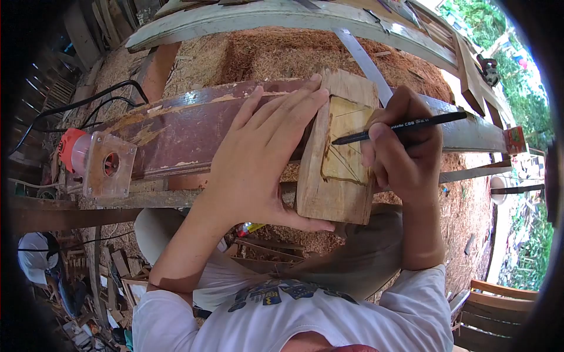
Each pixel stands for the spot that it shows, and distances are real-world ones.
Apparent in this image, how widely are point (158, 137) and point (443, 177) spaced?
555 mm

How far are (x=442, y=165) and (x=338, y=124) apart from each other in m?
1.145

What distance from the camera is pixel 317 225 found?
0.181 meters

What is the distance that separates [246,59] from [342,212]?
81.7 cm

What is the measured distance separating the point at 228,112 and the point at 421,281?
0.409 metres

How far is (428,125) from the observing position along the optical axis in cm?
11.1

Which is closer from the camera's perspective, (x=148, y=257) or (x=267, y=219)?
(x=267, y=219)

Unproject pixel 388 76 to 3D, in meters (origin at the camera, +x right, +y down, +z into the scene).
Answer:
(0.539, -0.546, 0.701)

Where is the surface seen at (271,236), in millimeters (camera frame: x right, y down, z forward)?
(-60, 248, 793)

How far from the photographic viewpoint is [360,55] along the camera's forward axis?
9.78 inches

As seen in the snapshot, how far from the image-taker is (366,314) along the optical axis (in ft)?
0.616

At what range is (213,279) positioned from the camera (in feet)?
1.139

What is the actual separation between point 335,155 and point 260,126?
0.080 meters

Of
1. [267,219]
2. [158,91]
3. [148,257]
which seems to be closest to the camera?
[267,219]

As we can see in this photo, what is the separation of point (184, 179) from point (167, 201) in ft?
0.241

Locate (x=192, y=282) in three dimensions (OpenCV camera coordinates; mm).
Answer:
(-165, 181, 254)

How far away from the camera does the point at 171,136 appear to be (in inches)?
8.13

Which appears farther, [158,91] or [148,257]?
[158,91]

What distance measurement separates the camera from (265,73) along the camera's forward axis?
0.697 metres

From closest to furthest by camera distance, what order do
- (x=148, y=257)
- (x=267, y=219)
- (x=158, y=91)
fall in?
(x=267, y=219), (x=148, y=257), (x=158, y=91)

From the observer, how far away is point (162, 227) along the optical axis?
0.294 meters

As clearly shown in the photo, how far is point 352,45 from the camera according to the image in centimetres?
25.2
